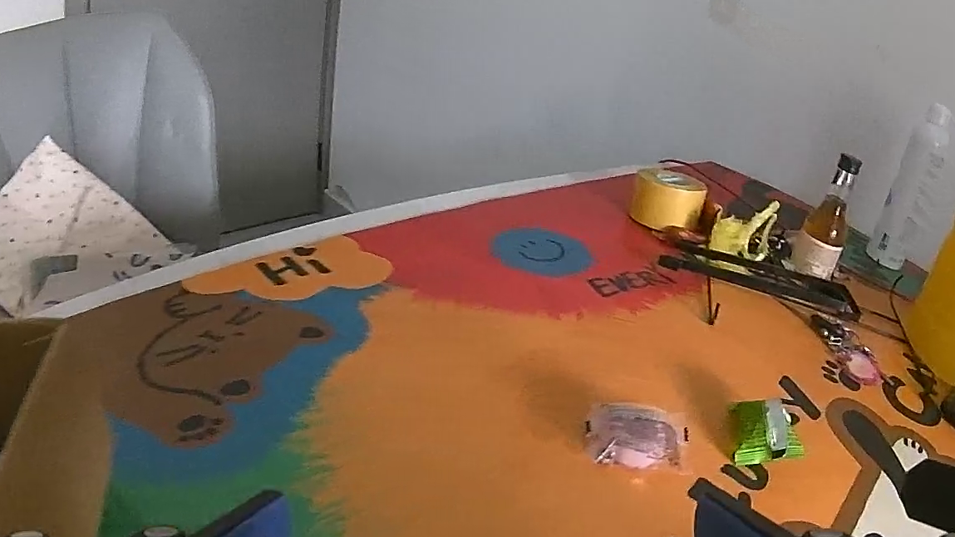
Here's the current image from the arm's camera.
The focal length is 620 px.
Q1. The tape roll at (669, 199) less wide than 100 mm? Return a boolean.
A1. true

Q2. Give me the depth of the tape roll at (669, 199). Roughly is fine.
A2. 618 mm

